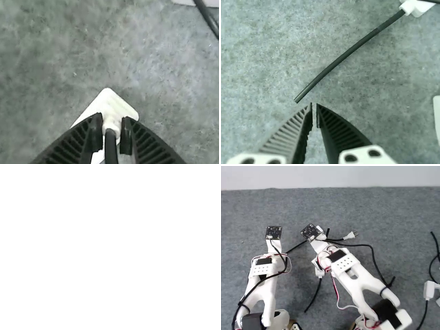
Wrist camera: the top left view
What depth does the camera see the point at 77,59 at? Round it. 0.17 m
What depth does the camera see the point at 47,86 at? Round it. 0.17 m
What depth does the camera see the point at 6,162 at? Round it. 0.17 m
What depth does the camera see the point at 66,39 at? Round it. 0.17 m
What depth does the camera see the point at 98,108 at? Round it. 0.15 m
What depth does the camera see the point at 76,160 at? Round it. 0.10 m
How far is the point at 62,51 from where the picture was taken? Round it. 0.17 m
